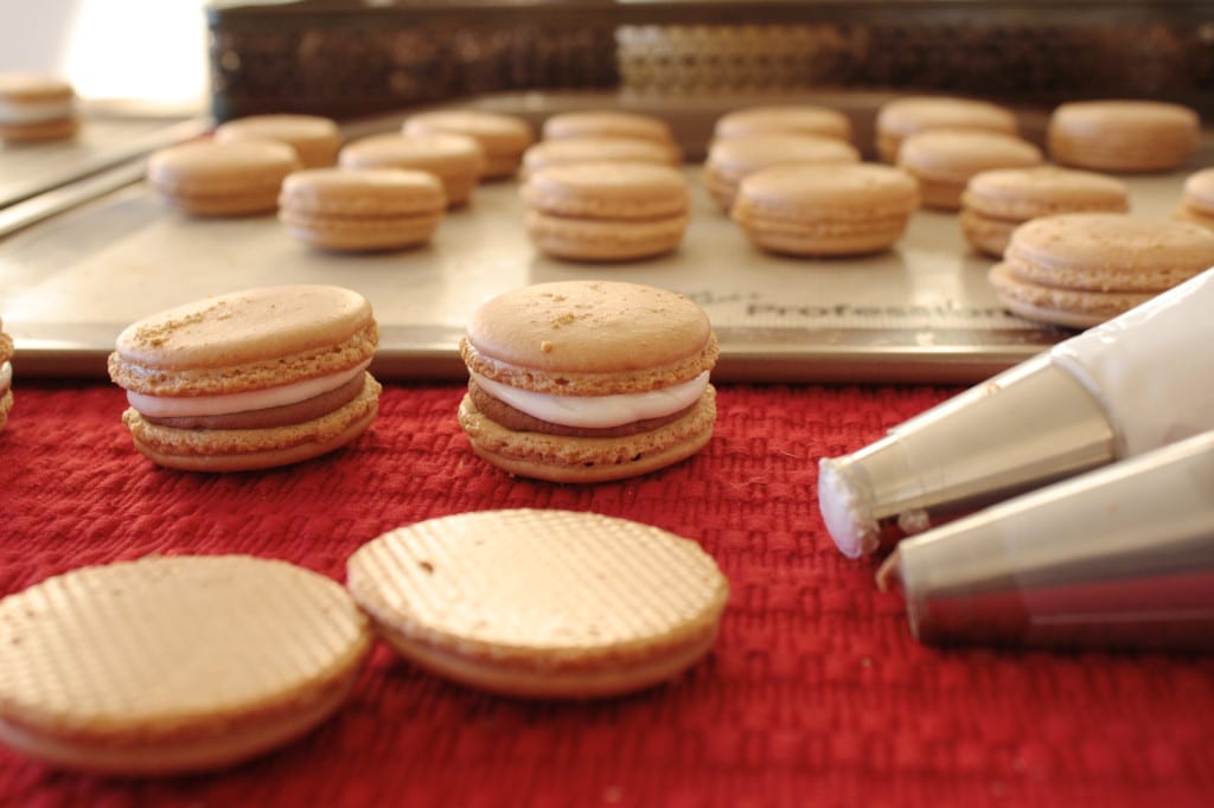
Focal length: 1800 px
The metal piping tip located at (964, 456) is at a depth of 258 mm.
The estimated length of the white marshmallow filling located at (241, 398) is 39 mm.
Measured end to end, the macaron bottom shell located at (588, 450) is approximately 38 mm.
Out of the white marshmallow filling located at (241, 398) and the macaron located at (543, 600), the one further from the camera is the white marshmallow filling.
